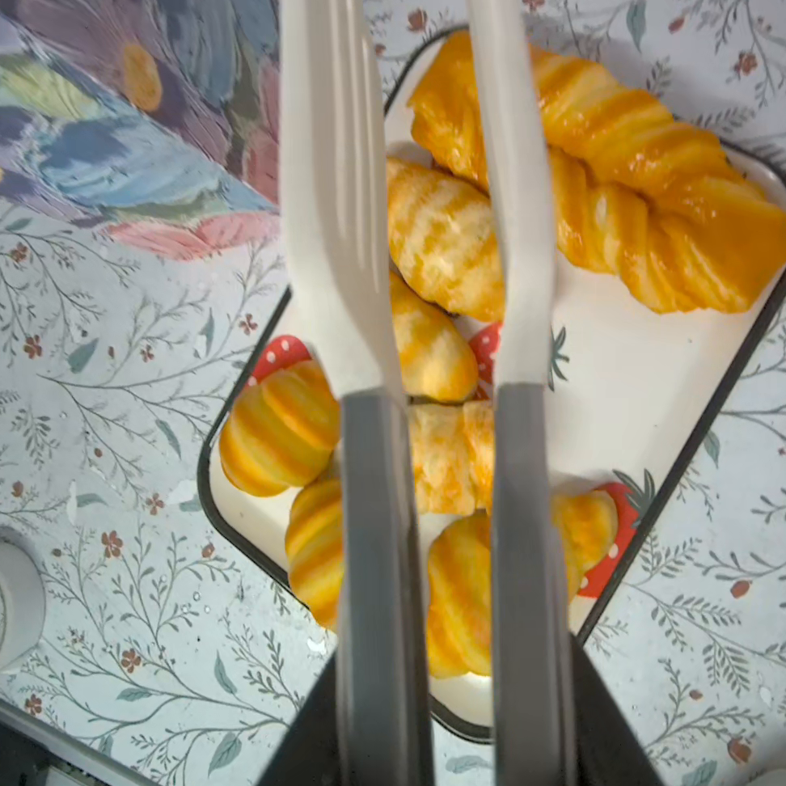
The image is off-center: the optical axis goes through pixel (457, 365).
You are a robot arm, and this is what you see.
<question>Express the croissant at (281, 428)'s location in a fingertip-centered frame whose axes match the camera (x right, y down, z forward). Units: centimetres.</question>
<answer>(-10.8, -1.0, 23.2)</answer>
